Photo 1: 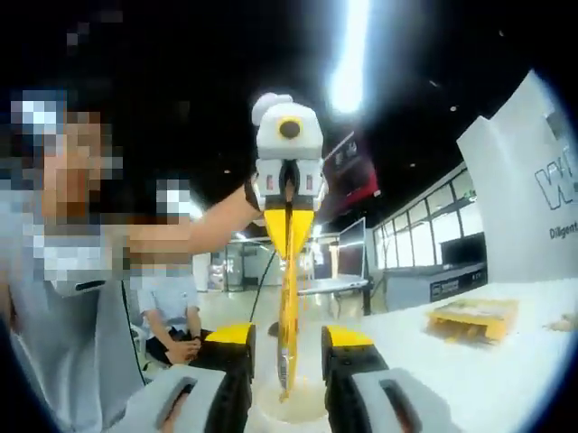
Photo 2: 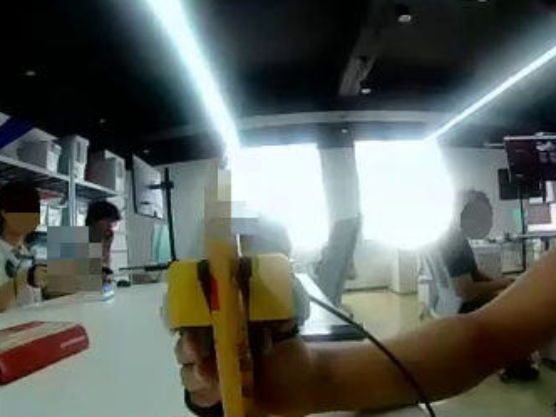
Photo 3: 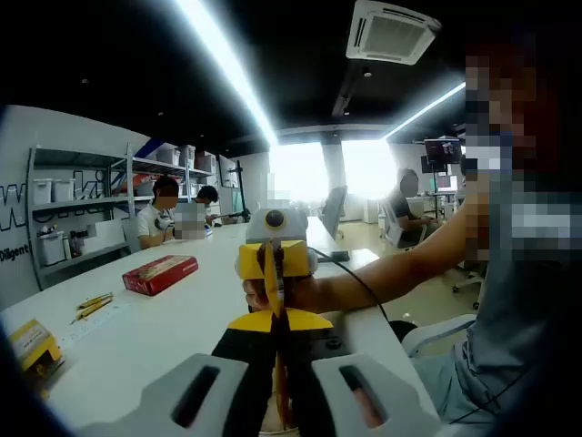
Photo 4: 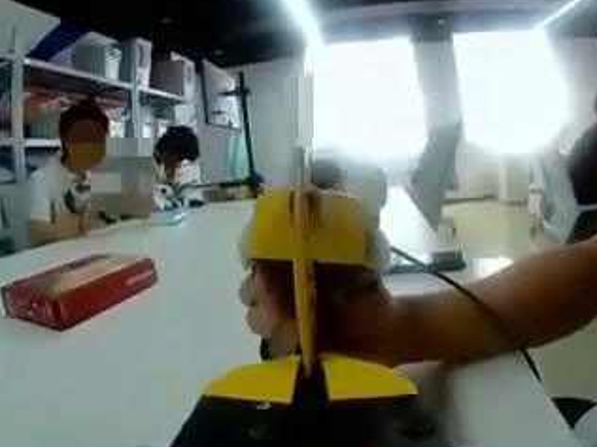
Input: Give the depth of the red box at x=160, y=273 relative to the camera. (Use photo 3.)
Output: Approximately 0.453 metres.
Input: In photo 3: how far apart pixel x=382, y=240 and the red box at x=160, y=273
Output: About 3.502 metres apart.
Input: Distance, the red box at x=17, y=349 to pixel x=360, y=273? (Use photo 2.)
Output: It comes to 4.835 metres.
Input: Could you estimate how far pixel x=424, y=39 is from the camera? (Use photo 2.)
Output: Around 3.133 metres.
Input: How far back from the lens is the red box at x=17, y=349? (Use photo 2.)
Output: I'd estimate 0.395 metres.
